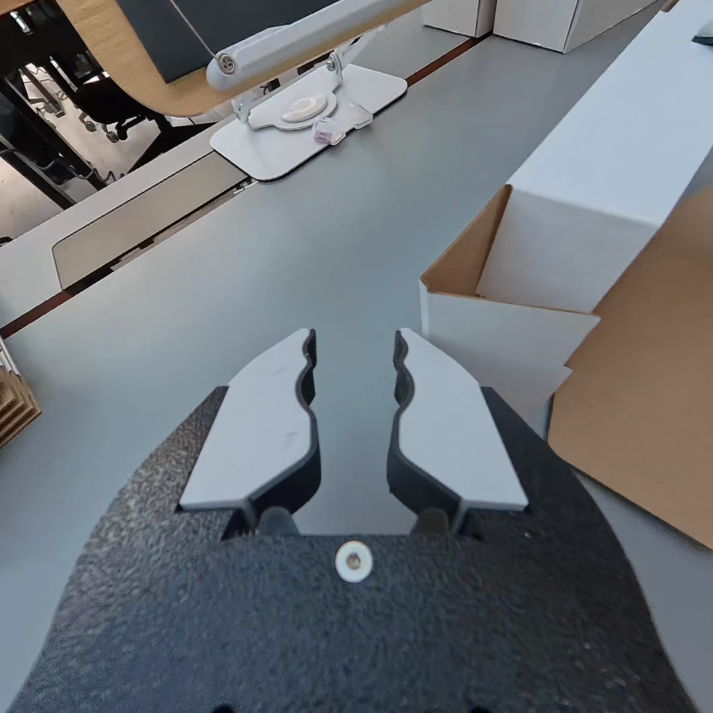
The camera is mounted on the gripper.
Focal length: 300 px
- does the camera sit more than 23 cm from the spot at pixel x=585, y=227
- No.
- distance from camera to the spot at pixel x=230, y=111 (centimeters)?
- Around 186.5 cm.
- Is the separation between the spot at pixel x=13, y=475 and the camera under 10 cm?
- No.
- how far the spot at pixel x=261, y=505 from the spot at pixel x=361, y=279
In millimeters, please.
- Around 204 mm.
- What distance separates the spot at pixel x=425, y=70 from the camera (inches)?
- Around 15.0 in.
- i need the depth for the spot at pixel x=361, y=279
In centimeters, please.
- Around 24.3 cm.
